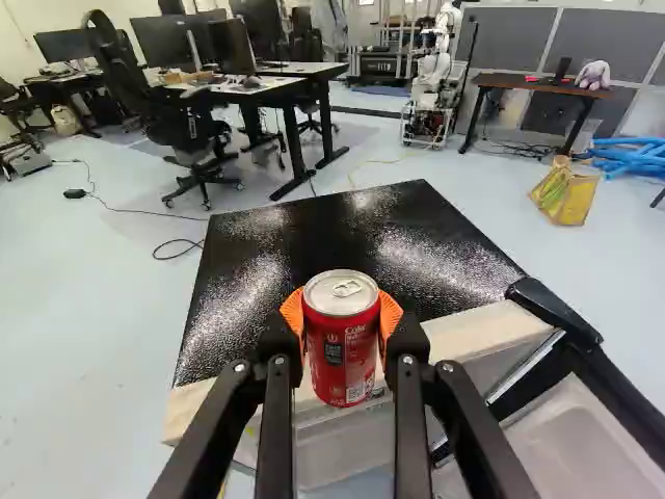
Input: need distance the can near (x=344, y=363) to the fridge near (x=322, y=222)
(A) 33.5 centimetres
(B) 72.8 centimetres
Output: A
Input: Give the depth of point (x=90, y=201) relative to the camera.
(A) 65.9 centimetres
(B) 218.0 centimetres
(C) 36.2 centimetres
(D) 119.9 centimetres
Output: B
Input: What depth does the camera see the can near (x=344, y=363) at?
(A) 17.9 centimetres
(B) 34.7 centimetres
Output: A
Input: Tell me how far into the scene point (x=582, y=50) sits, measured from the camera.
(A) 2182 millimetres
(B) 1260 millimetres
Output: A
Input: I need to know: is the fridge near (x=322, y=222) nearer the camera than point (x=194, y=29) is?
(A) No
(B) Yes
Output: B
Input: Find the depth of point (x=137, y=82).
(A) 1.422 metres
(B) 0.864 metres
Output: A
